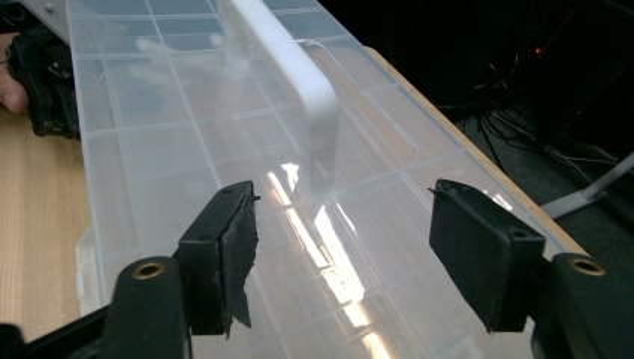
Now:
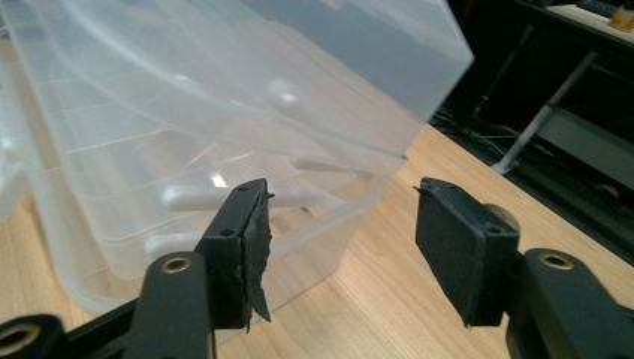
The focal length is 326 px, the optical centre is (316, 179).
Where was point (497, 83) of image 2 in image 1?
[595, 98]
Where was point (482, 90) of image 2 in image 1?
[576, 104]
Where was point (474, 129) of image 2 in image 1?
[557, 147]
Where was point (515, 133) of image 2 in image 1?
[608, 158]
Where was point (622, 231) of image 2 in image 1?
out of view
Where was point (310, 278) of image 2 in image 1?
out of view
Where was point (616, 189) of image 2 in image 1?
out of view
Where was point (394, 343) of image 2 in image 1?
out of view
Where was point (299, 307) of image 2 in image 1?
out of view
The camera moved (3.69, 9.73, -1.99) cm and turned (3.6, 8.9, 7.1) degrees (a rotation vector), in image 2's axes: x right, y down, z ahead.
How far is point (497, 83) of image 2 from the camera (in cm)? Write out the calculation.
Match in image 1: (595, 98)
Lens distortion: small
Without the rotation = (595, 98) rotated by (-3.6, -8.9, -7.1) degrees = (505, 100)
Shift in y = 100 − 83 = 17 px
Pixels from centre = 100 − 179 = -79 px
Depth = (focal length × move down − pixels from centre × move ahead) / shift = (326 × 9.73 − (-79) × (-1.99)) / 17 = (3171.98 − 157.21) / 17 = 3014.77 / 17 = 177.3 cm
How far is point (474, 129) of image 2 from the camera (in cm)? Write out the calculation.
Match in image 1: (557, 147)
Lens distortion: small
Without the rotation = (557, 147) rotated by (-3.6, -8.9, -7.1) degrees = (481, 146)
Shift in y = 146 − 129 = 17 px
Pixels from centre = 146 − 179 = -33 px
Depth = (focal length × move down − pixels from centre × move ahead) / shift = (326 × 9.73 − (-33) × (-1.99)) / 17 = (3171.98 − 65.67) / 17 = 3106.31 / 17 = 182.7 cm
